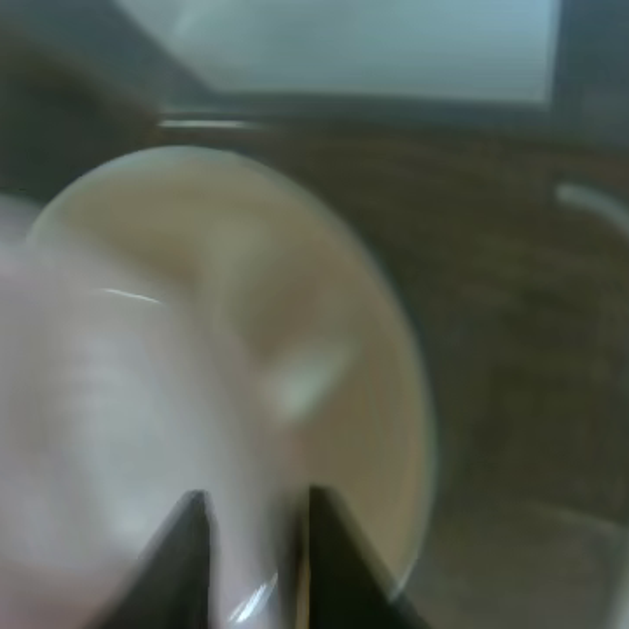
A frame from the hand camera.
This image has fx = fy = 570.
Input: Would a move to the left bring the gripper in line with the container at <551, 145>?
Output: no
Input: How much up-down offset separates the container at <551, 145> from the TCP's approach line in the tool frame? (Unit: centimetres) Roughly is fine.
Output: up by 5cm
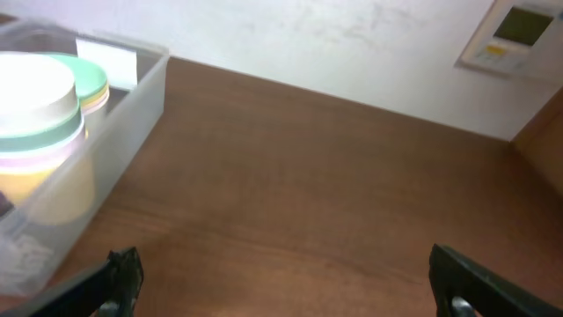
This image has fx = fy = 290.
Input: Would a move to the left bring the gripper in line with the container at <44, 224>?
Output: yes
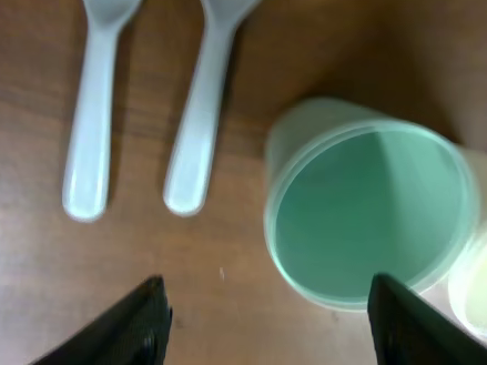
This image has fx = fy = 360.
Input: Would a move to the left bring the gripper in line with the teal cup?
Output: no
